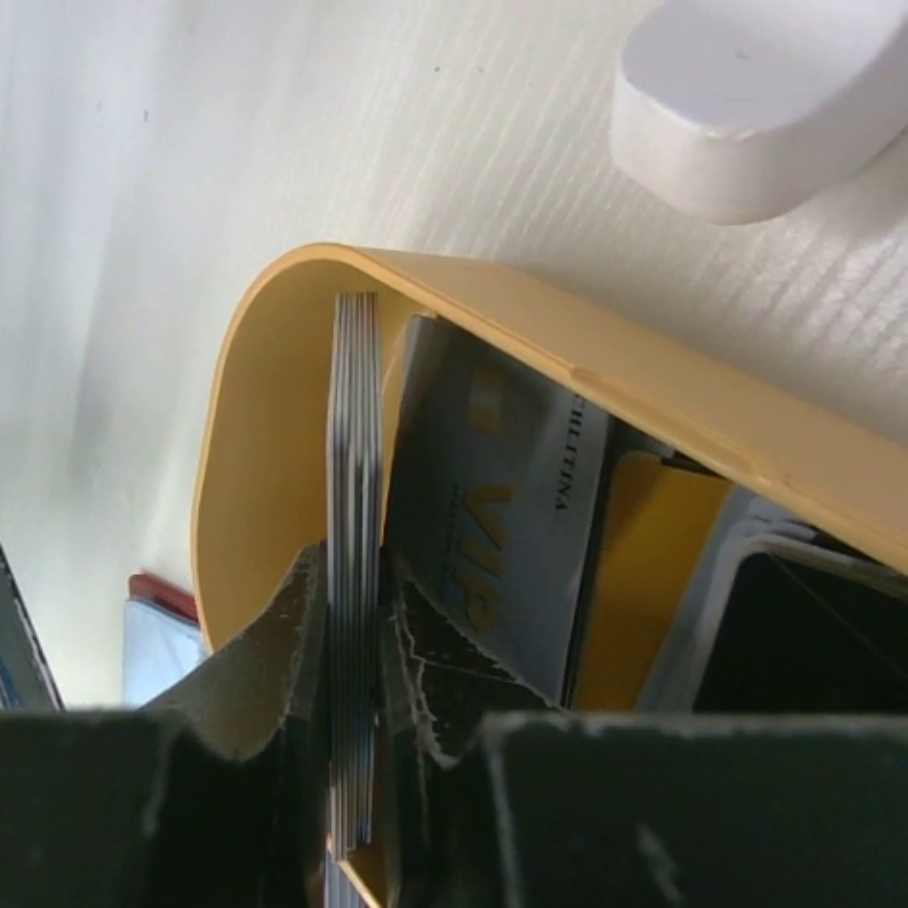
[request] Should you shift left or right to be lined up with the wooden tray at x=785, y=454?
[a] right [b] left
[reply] a
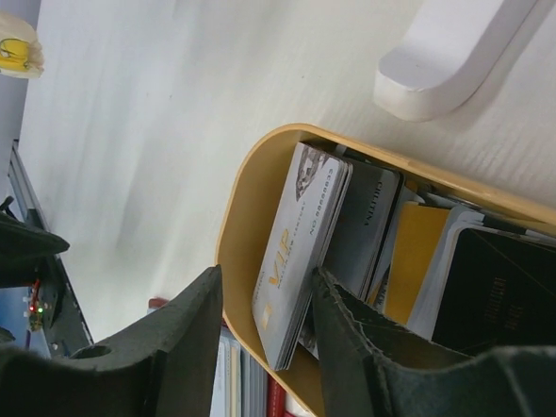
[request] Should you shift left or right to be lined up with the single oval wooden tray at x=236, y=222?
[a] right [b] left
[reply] b
